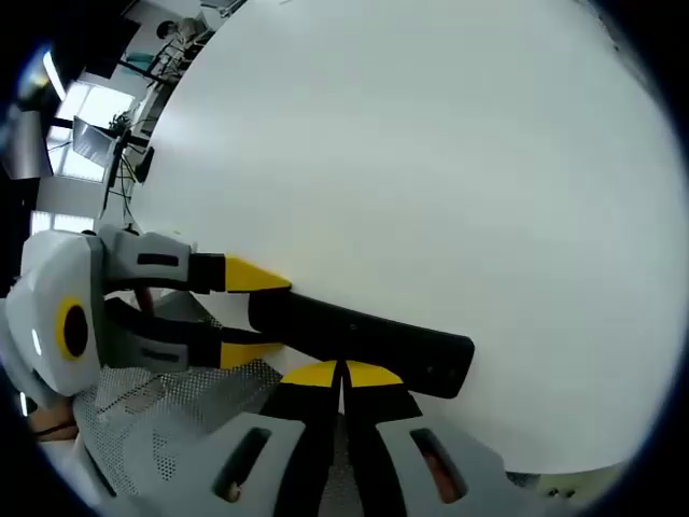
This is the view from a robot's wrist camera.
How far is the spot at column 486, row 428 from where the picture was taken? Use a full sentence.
The depth of the spot at column 486, row 428 is 9.6 centimeters.
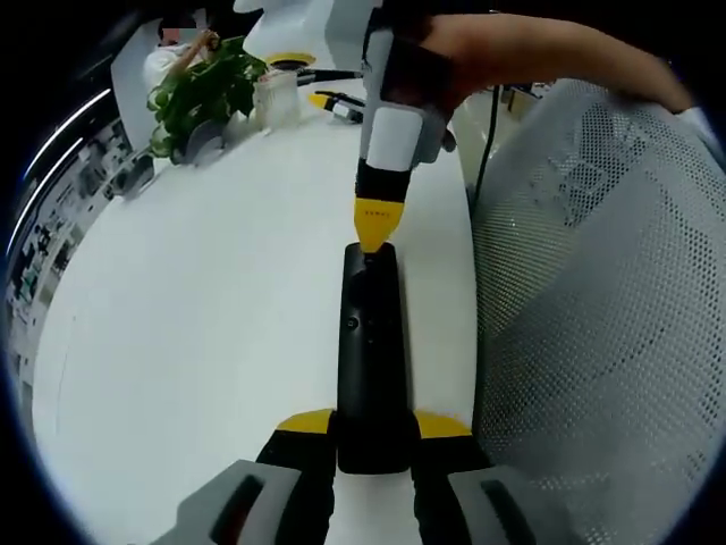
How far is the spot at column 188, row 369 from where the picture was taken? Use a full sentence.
The depth of the spot at column 188, row 369 is 13.3 centimeters.
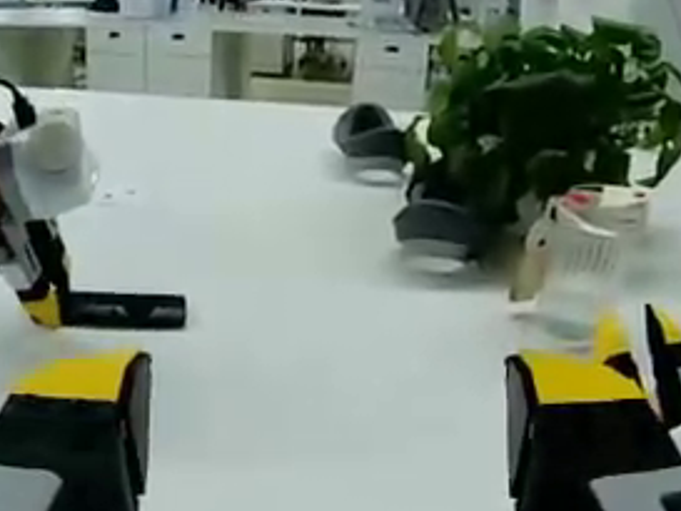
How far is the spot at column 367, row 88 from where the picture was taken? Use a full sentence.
The depth of the spot at column 367, row 88 is 260.2 centimeters.
